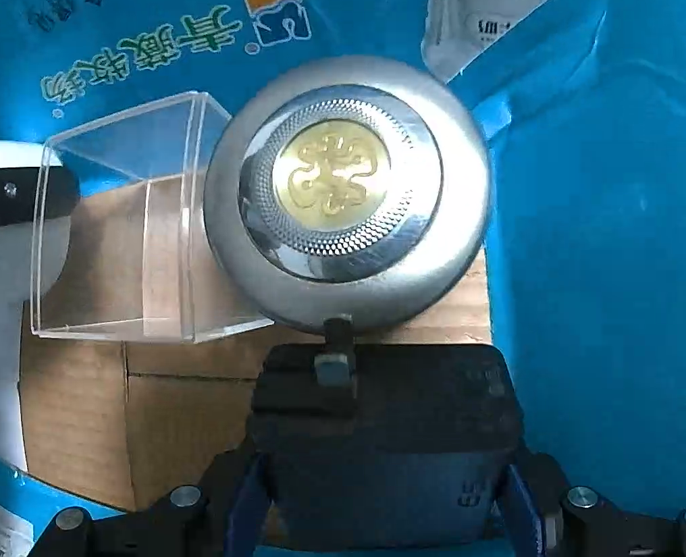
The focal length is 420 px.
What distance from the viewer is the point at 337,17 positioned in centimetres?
10.7

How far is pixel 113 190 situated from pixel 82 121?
0.129 ft

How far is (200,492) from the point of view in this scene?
0.07m

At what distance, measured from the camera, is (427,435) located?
7.6cm

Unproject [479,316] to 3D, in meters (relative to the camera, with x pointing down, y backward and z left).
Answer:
(0.013, -0.136, -0.046)

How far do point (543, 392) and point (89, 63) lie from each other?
19.1cm

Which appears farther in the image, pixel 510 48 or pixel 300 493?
pixel 510 48

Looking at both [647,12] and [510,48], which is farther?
[510,48]

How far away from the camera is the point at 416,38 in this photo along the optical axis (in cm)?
11.2

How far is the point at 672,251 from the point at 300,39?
11.9 cm

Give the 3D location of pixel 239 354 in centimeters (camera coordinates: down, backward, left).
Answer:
(2.9, -15.9, 4.1)

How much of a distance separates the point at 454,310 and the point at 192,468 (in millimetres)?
126

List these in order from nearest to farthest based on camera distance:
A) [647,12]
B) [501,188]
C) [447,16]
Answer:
[647,12]
[447,16]
[501,188]

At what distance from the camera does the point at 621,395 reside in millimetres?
84

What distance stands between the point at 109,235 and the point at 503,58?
175 mm

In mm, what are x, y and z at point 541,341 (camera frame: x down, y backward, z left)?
(19, -115, -60)

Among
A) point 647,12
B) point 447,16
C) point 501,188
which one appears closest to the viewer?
point 647,12

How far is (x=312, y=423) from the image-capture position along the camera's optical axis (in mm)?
81

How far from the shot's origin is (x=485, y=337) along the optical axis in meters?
0.14

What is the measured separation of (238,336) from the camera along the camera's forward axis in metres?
0.16

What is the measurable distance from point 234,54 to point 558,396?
14.8cm

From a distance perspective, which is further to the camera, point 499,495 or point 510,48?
point 510,48

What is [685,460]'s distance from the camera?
0.202 ft
